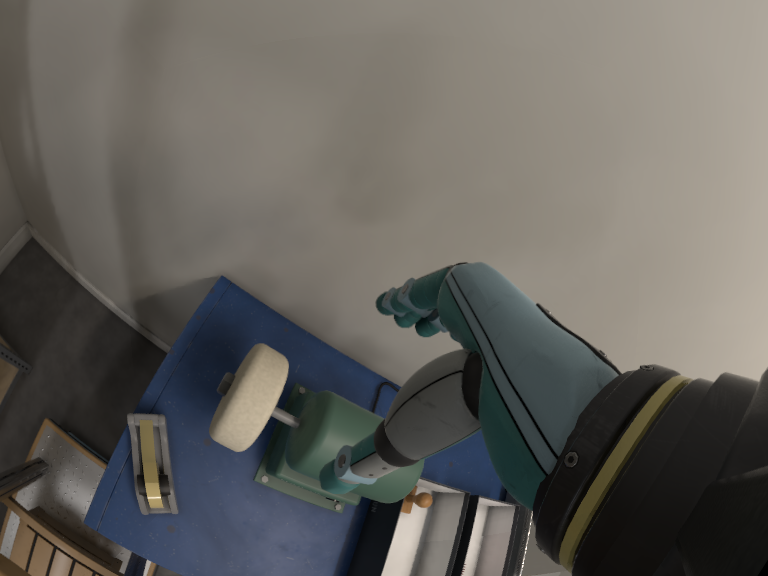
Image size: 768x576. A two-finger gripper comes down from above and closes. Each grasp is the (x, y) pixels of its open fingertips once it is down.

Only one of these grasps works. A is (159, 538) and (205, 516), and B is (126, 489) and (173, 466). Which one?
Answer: B

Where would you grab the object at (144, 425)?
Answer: [[128, 465], [175, 466]]

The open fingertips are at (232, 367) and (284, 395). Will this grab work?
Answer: Yes

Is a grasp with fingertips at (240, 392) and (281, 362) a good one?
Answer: No

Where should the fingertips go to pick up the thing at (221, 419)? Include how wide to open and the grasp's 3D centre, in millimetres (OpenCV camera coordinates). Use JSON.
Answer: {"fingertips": [[225, 380], [278, 410]], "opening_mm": 70, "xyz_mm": [-149, 122, 332]}

